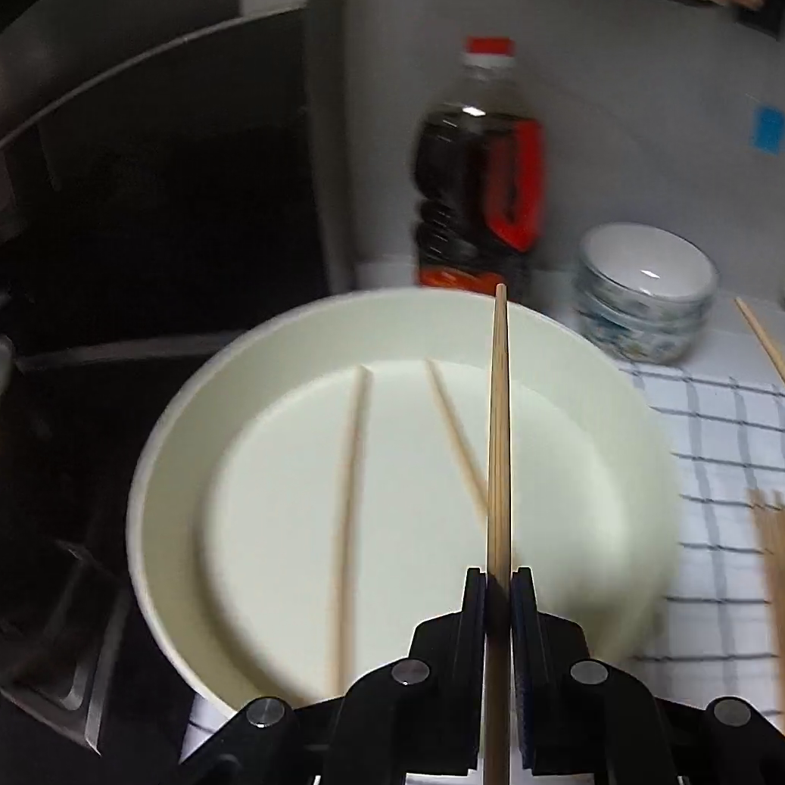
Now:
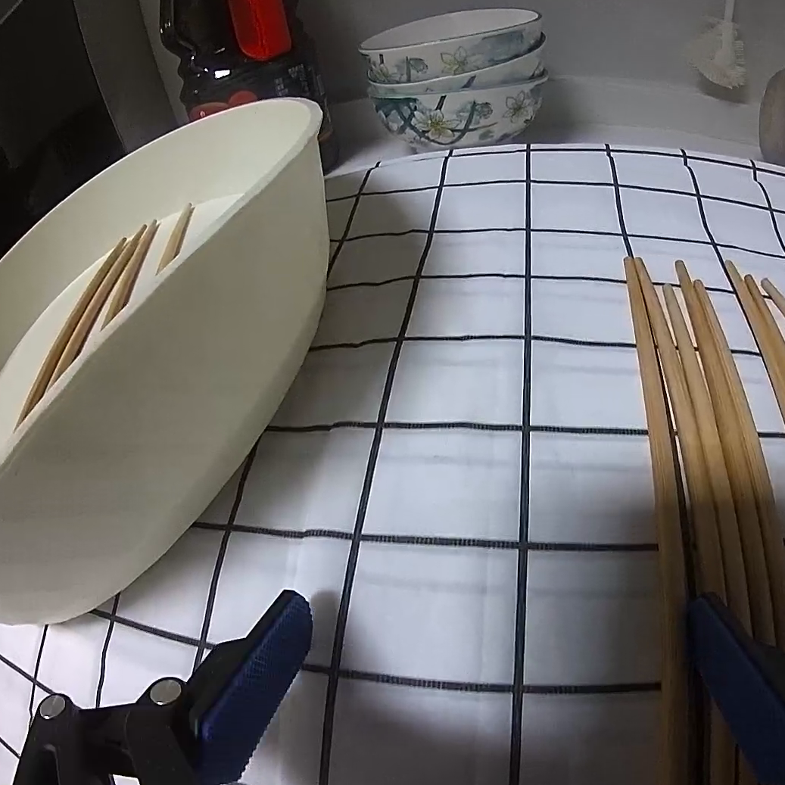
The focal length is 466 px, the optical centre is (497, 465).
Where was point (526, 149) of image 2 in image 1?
[685, 378]
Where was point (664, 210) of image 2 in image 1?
[767, 445]
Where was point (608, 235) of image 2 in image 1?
[739, 466]
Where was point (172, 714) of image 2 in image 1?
on the gripper
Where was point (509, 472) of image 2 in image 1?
[717, 623]
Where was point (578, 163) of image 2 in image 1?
[718, 398]
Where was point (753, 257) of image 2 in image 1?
out of view
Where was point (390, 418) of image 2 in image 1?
hidden
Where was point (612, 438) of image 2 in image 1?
[754, 605]
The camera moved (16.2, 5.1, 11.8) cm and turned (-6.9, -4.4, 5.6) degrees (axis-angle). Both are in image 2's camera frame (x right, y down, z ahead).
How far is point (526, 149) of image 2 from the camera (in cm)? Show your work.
Match in image 1: (685, 378)
Lens distortion: too large to triangulate
Depth ≈ 22.4 cm
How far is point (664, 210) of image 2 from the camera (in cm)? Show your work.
Match in image 1: (767, 445)
Lens distortion: too large to triangulate
Depth ≈ 20.5 cm
